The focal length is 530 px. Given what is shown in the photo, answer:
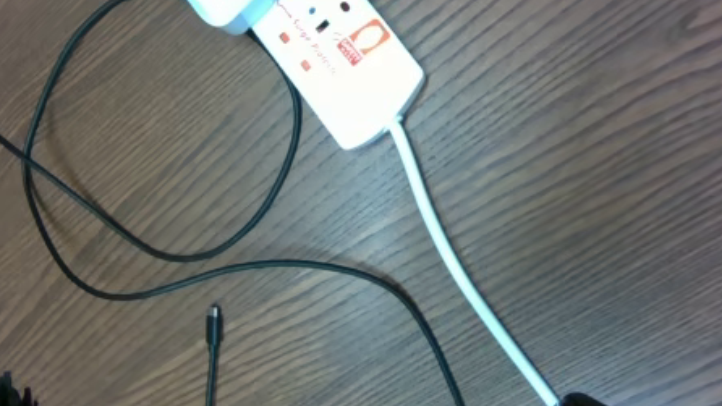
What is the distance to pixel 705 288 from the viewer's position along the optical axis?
1.032 ft

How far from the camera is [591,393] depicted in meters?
0.328

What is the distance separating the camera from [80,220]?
38.6cm

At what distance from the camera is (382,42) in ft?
1.030

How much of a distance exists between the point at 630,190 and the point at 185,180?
11.17 inches

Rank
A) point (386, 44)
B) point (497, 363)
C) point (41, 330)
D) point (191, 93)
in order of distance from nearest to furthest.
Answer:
point (386, 44), point (497, 363), point (191, 93), point (41, 330)

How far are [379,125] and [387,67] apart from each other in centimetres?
3.4

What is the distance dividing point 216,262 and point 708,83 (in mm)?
316

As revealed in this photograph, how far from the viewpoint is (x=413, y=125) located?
0.338 metres

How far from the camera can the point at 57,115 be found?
0.384 metres

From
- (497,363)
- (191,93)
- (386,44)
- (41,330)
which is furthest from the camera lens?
(41,330)

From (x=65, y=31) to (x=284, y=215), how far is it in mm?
221

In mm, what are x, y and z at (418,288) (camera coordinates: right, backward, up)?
(36, -343, -56)

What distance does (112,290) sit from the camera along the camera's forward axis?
1.261 feet

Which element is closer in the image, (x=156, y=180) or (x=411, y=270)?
(x=411, y=270)

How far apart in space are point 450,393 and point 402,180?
0.142 metres

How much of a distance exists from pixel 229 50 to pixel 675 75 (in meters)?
0.268

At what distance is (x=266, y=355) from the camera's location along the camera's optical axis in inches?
14.36

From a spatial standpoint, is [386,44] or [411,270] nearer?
[386,44]

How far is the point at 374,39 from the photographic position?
0.314 meters

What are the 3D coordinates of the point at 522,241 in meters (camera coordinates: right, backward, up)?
(0.096, -0.330, -0.024)

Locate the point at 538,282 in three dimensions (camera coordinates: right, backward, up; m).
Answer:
(0.106, -0.330, -0.048)

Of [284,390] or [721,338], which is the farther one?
[284,390]
